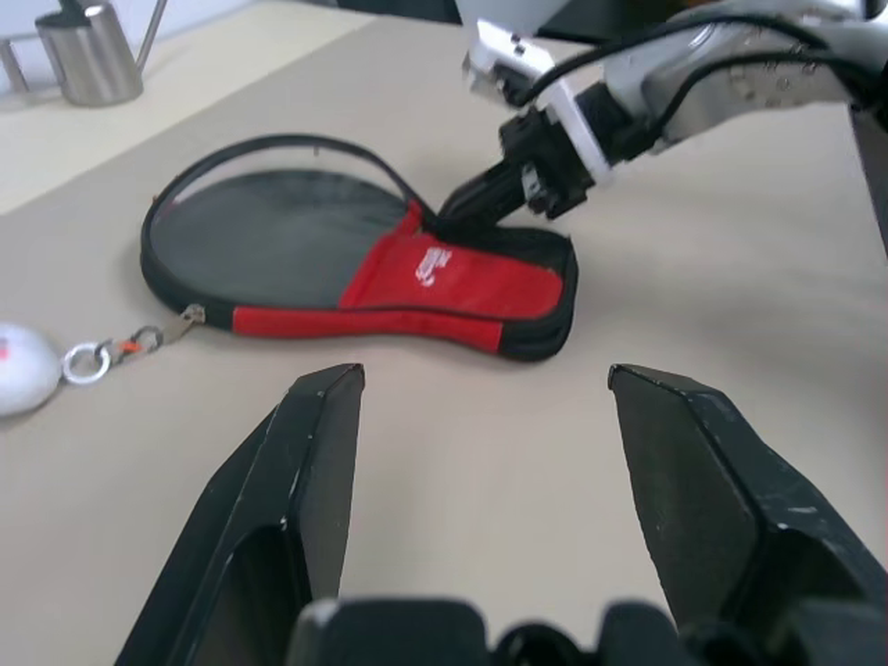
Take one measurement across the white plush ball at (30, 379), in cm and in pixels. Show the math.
True span ≈ 3.9 cm
Endpoints: (30, 330), (30, 408)
Span in the image = 408 - 330 = 78 px
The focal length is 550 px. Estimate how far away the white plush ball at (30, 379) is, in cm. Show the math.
Depth = focal length * true span / span in the image = 550 * 3.9 / 78 = 27.5 cm
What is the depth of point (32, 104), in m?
0.557
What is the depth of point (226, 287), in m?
0.318
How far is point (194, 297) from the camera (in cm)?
31.1
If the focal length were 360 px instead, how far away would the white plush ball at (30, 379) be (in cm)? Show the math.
Depth = focal length * true span / span in the image = 360 * 3.9 / 78 = 18.0 cm
